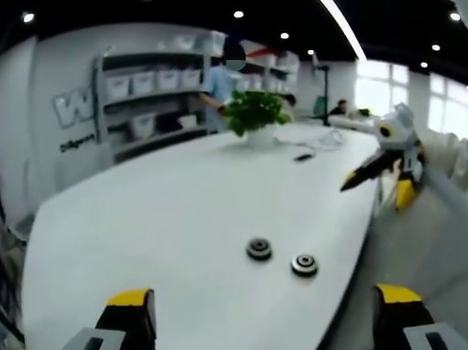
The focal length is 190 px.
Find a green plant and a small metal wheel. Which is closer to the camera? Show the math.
Green plant: at (252, 111), depth ~ 84.8 cm
Small metal wheel: at (259, 249), depth ~ 31.1 cm
Comparison: 31.1 < 84.8
Closer to the camera: small metal wheel
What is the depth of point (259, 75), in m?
3.208
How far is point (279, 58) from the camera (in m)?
3.470
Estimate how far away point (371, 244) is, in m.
0.342
